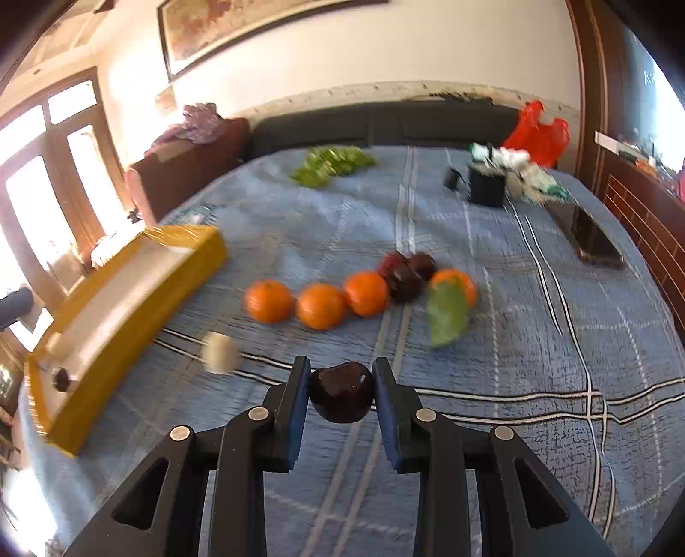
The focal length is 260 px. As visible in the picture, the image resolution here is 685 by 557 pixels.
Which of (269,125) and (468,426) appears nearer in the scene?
(468,426)

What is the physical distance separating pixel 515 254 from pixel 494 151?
0.188 metres

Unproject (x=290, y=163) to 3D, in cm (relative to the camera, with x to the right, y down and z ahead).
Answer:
(-11.7, -32.3, 57.5)

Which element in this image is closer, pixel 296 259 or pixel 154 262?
pixel 296 259

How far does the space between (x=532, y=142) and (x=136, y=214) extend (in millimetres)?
2956

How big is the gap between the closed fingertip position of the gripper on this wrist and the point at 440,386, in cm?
7.0

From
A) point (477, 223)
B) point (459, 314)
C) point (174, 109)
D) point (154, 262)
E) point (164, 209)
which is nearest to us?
point (459, 314)

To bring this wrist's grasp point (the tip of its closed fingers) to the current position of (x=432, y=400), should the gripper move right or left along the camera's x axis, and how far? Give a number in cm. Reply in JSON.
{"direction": "right", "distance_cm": 5.7}

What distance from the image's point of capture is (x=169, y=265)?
0.320 metres

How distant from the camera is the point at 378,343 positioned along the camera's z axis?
184 mm

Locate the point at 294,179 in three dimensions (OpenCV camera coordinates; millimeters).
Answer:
(-82, -221, 460)

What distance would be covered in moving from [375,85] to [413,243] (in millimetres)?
1560

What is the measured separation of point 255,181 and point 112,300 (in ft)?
1.253

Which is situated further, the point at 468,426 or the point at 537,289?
the point at 537,289

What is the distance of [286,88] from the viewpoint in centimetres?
135.9

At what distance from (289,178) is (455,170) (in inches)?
12.41

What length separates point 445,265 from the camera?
220 mm

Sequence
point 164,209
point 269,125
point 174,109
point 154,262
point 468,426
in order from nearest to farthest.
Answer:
1. point 468,426
2. point 154,262
3. point 164,209
4. point 269,125
5. point 174,109

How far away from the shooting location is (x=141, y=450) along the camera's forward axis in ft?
0.431

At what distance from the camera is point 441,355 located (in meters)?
0.167

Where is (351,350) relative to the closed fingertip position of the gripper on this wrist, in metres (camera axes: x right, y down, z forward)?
(0.008, 0.002, 0.054)

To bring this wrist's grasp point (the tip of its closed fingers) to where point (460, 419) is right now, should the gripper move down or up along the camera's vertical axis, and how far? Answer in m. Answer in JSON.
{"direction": "down", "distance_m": 0.037}

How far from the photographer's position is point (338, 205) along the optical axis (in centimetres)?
33.1

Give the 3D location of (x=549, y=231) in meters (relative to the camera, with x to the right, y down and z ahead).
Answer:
(0.262, -0.080, 0.240)

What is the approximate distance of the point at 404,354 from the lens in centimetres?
17.3

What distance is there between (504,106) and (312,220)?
1528mm

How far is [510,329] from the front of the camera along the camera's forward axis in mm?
163
